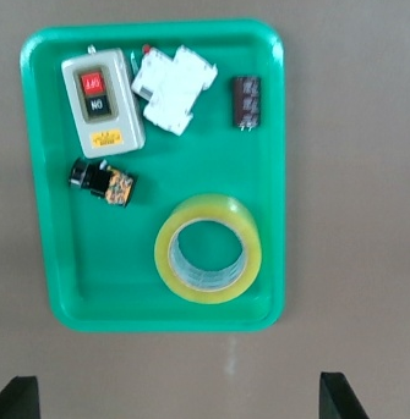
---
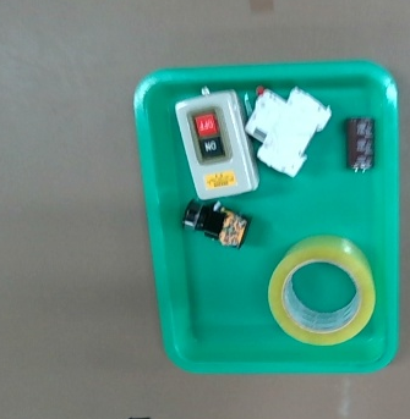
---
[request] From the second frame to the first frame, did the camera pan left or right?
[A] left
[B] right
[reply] B
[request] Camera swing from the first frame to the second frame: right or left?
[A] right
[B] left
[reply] B
